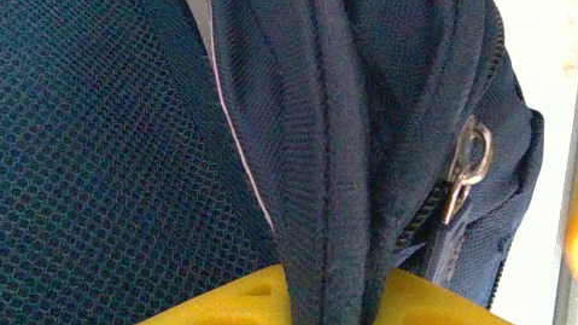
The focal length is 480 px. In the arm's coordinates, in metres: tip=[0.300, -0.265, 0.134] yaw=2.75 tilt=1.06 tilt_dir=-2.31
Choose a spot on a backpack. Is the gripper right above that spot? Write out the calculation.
Backpack: at (87, 64)
Going straight down, the gripper lands at: (232, 314)
Offset right in the image ≈ -0.051 m
Offset up in the image ≈ 0.061 m
Image right, in the arm's axes = (cos(yaw), sin(yaw)) = (cos(2.75), sin(2.75)) = (-0.924, 0.382)
Image up, in the arm's axes = (-sin(yaw), cos(yaw)) = (-0.382, -0.924)
Move = offset right * image right + offset up * image up = -0.051 * (-0.924, 0.382) + 0.061 * (-0.382, -0.924) = (0.024, -0.076) m
Target = tip + move = (0.300, -0.265) + (0.024, -0.076) = (0.324, -0.341) m
Distance to move = sqrt(0.024^2 + (-0.076)^2) = 0.080 m
Lined up (within 0.02 m)? 0.080 >= 0.02, so no
